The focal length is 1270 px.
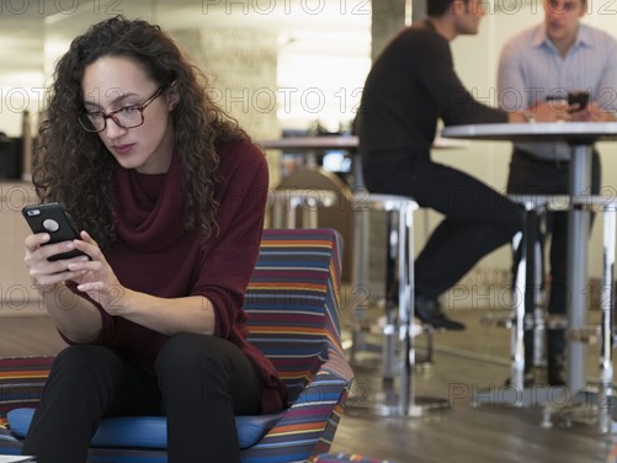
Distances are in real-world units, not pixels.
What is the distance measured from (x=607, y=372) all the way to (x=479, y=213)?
73 cm

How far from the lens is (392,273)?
5125 millimetres

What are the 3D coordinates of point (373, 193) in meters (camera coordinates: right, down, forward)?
(0.24, -0.14, 4.60)

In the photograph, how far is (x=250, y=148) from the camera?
2359 mm

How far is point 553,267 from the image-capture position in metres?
5.01

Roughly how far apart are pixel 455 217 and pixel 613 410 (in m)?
0.88

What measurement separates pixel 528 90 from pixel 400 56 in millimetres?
897

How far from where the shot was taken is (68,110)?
7.61 ft

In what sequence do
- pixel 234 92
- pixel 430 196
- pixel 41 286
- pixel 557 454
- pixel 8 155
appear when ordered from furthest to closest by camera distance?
1. pixel 234 92
2. pixel 8 155
3. pixel 430 196
4. pixel 557 454
5. pixel 41 286

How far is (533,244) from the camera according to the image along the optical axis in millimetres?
5025

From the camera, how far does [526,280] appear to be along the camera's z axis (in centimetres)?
487

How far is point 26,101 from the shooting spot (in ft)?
25.4

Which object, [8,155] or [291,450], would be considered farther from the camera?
[8,155]

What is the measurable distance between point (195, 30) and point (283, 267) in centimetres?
622

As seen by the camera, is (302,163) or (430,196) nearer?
(430,196)

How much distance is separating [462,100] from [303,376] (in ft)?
6.91

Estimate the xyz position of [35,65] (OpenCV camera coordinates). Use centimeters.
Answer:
(-166, -101, 774)

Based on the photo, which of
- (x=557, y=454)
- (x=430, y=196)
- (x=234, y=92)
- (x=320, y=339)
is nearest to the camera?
(x=320, y=339)

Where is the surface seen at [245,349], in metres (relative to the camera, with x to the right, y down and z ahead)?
(-0.11, 0.21, 2.30)

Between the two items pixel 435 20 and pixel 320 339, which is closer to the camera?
pixel 320 339

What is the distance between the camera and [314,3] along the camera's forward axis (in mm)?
8524

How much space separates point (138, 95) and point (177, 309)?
396 millimetres

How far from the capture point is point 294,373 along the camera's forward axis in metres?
2.58
